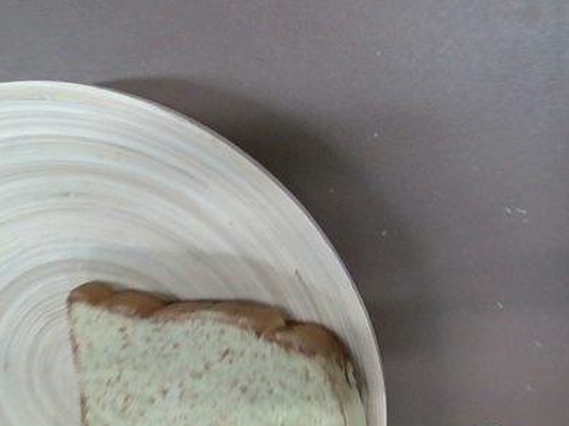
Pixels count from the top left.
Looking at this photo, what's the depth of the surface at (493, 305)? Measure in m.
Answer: Around 0.266 m.
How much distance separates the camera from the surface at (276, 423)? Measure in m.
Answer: Approximately 0.254 m.
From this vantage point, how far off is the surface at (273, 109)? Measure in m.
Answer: The camera is 0.270 m from the surface at (273, 109).
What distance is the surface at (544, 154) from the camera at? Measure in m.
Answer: Estimated at 0.247 m.
